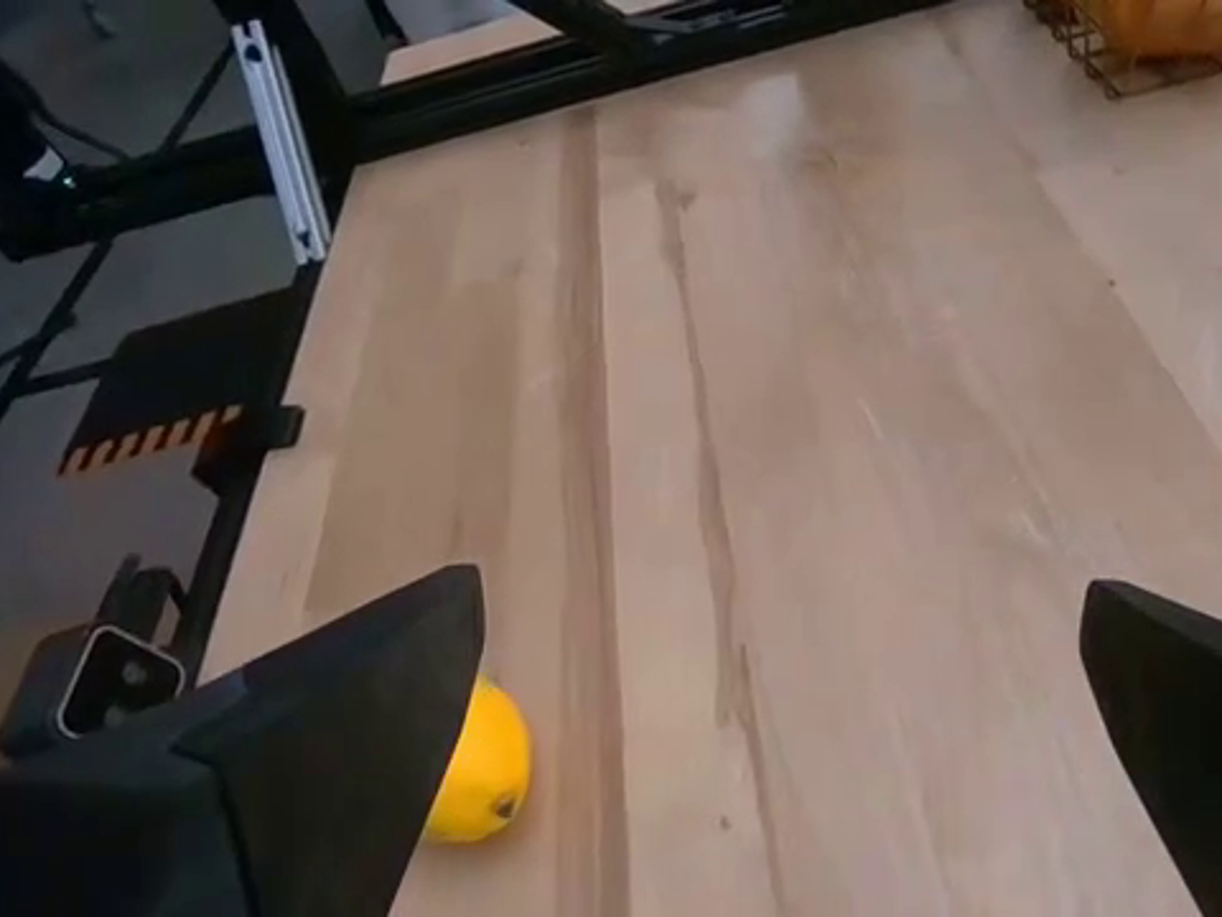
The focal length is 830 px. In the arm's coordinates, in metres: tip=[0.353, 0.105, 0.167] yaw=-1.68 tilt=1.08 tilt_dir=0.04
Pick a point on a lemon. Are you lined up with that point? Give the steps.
Lemon: at (487, 775)
Going straight down, the gripper lands at: (926, 900)
Error right in the image ~ -0.123 m
Error up in the image ~ 0.033 m
Image right, in the arm's axes = (cos(yaw), sin(yaw)) = (cos(-1.68), sin(-1.68)) = (-0.109, -0.994)
Image up, in the arm's axes = (-sin(yaw), cos(yaw)) = (0.994, -0.109)
Move = error right * image right + error up * image up = -0.123 * (-0.109, -0.994) + 0.033 * (0.994, -0.109) = (0.046, 0.119) m
Target = tip + move = (0.353, 0.105) + (0.046, 0.119) = (0.399, 0.224) m
Distance to move = sqrt(0.046**2 + 0.119**2) = 0.128 m
Lined up (within 0.02 m)? 0.128 >= 0.02, so no
